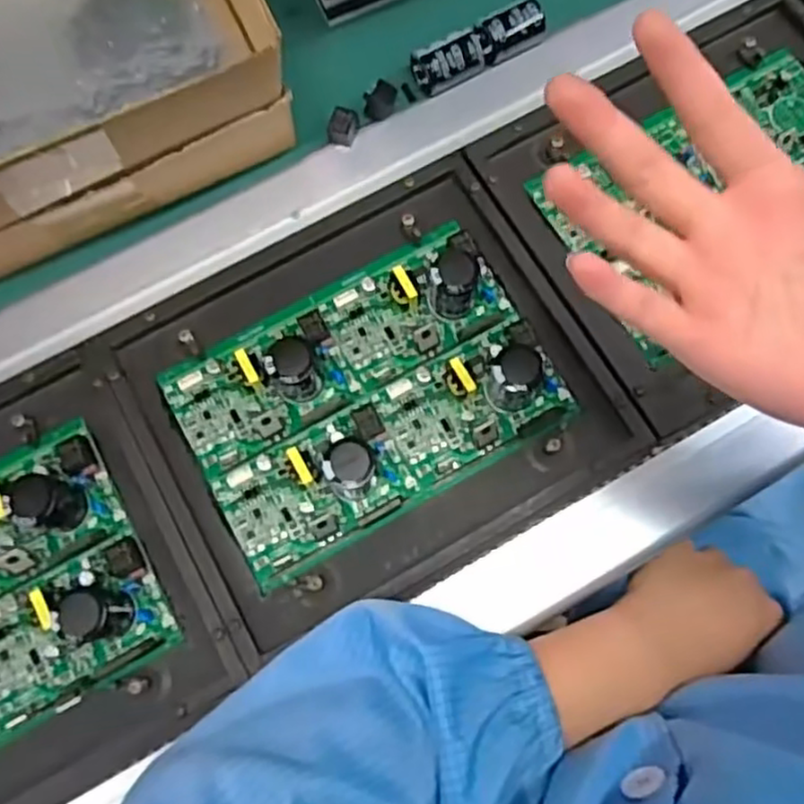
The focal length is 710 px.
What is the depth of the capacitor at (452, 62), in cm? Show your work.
Edge pixels: (412, 77), (481, 46)
True size: about 5.2 cm
Apparent size = sqrt((481 - 412)^2 + (77 - 46)^2) = 76 px
Distance = focal length * true size / apparent size = 710 * 5.2 / 76 = 48.6 cm
